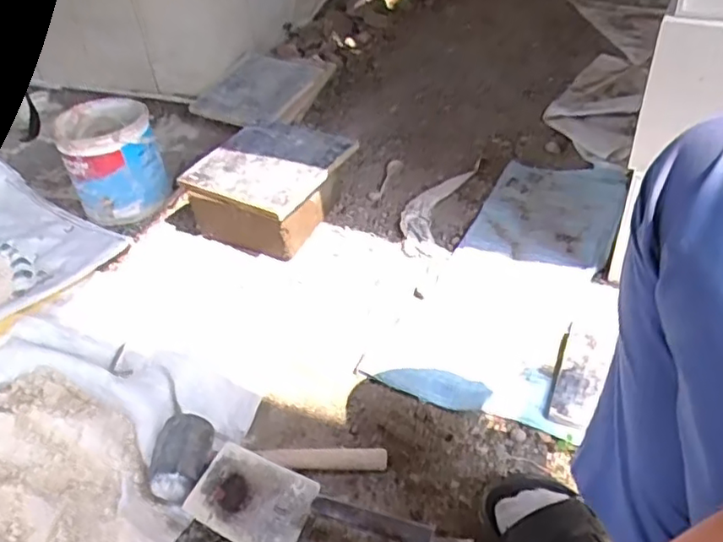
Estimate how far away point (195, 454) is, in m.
0.736
